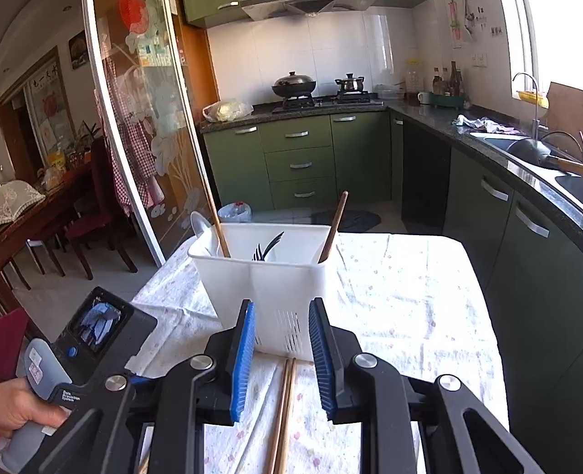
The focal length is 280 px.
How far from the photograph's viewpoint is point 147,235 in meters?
1.176

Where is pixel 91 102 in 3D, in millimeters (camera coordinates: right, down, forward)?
(-2037, -1412, 2105)

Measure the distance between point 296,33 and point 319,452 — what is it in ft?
8.062

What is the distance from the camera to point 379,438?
5.0 centimetres

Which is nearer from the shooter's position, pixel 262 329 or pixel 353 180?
pixel 262 329

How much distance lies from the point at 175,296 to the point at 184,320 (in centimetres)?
6.9

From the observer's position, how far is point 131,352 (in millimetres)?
191

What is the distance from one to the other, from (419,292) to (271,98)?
7.118 ft

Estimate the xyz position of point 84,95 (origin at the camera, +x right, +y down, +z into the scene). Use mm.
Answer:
(-2152, -1516, 2064)

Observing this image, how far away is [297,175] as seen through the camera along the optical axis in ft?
6.378

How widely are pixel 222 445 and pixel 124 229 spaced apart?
97.35 inches

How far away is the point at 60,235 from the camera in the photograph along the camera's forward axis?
90.26 inches

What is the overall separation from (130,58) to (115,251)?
167.0cm

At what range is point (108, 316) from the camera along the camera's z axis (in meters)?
0.200

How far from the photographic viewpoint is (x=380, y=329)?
0.345 metres

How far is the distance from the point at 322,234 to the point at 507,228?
632 millimetres

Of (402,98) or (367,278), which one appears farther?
(402,98)

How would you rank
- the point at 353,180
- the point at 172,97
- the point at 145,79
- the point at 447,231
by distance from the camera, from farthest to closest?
1. the point at 353,180
2. the point at 172,97
3. the point at 145,79
4. the point at 447,231

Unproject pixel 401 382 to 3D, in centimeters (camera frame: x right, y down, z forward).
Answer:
(3.2, 4.2, 6.9)

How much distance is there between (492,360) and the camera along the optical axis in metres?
0.261

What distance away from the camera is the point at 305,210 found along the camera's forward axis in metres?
2.104

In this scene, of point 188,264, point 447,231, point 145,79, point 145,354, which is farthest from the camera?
point 145,79

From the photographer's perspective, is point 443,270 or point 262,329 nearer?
point 262,329
